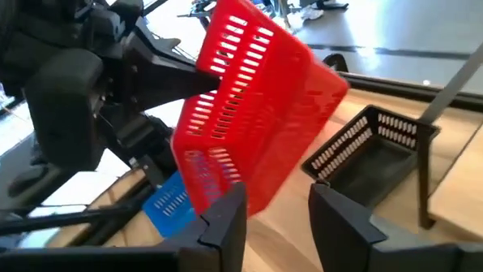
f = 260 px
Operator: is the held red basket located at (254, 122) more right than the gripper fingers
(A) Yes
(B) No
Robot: B
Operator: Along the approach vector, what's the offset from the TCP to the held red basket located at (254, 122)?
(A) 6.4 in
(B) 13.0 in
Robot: A
